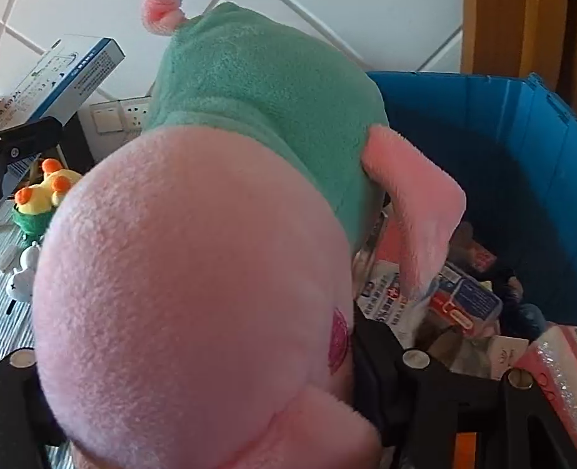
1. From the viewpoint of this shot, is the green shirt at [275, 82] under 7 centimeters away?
No
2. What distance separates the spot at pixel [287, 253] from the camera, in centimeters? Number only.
7.6
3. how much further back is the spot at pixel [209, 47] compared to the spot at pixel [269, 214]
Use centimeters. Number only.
2.6
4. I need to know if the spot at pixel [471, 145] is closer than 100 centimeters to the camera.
Yes
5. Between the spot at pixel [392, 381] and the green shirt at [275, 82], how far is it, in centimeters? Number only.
8.3
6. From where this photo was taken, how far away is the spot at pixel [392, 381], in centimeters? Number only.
8.4
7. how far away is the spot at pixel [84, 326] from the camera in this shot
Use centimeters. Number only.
6.0
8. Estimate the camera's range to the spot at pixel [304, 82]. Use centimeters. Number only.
10.5
